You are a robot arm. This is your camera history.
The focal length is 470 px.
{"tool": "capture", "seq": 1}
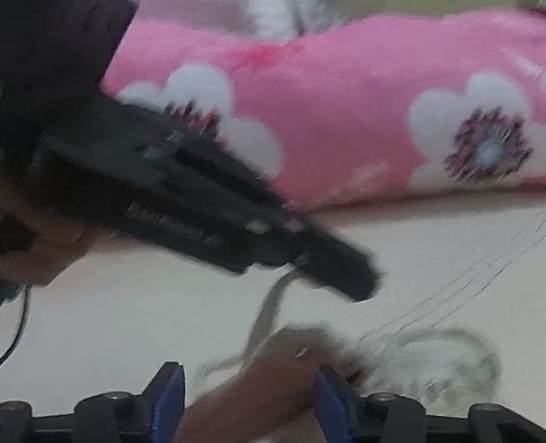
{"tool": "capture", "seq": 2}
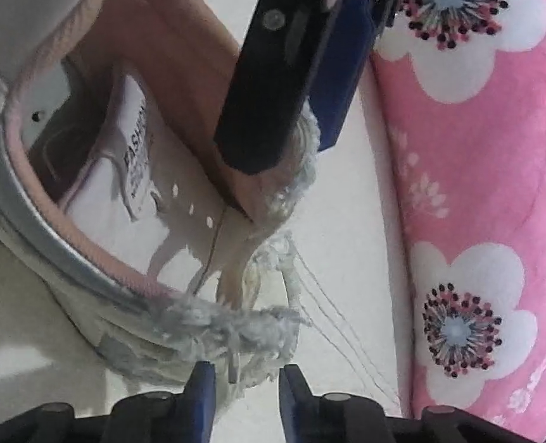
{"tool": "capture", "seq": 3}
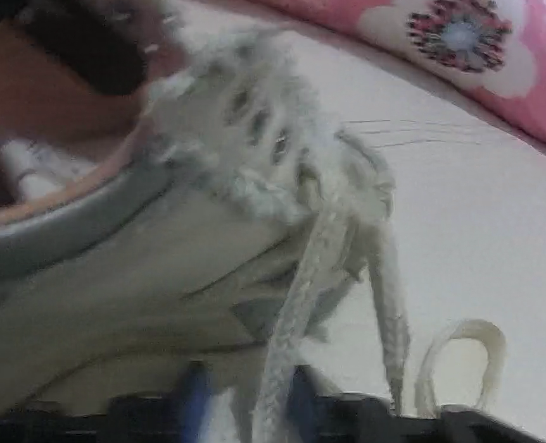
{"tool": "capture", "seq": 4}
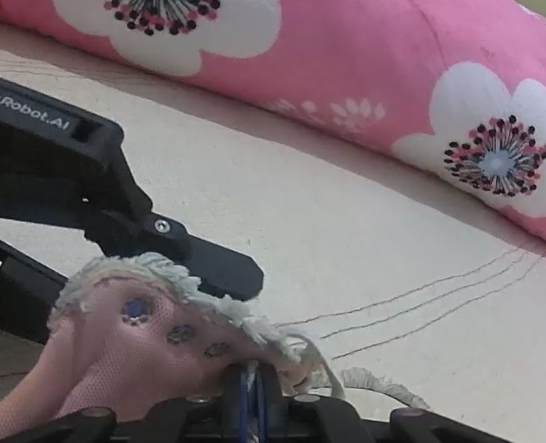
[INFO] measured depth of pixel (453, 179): 0.523 metres
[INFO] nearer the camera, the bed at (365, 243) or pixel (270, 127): the bed at (365, 243)
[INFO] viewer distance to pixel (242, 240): 0.310 metres
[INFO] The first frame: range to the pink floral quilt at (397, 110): 0.573 metres
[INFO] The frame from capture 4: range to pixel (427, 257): 0.390 metres
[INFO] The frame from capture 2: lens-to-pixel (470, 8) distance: 0.464 metres
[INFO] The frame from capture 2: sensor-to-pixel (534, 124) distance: 0.487 metres
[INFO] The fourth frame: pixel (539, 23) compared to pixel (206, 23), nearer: pixel (206, 23)
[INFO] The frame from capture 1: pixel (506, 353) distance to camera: 0.323 metres
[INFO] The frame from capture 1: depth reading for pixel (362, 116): 0.577 metres
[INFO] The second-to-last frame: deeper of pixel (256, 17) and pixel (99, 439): pixel (256, 17)
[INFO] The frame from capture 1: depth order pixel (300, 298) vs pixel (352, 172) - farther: pixel (352, 172)
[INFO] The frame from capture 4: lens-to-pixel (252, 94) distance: 0.480 metres
